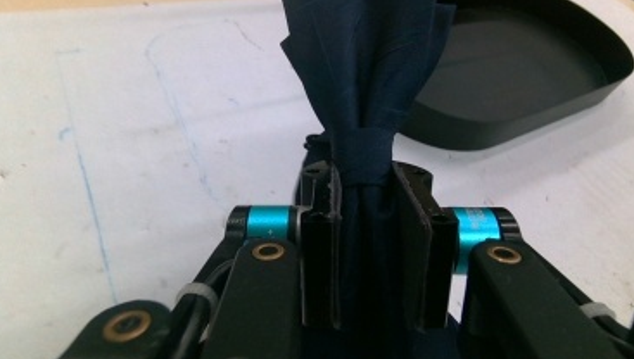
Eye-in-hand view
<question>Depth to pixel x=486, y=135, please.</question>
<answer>roughly 9.7 inches</answer>
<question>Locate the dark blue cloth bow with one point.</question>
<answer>x=367, y=80</answer>
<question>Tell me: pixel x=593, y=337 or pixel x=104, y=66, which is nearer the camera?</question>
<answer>pixel x=593, y=337</answer>
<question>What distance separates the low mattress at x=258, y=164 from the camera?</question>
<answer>I can't see the low mattress here.</answer>
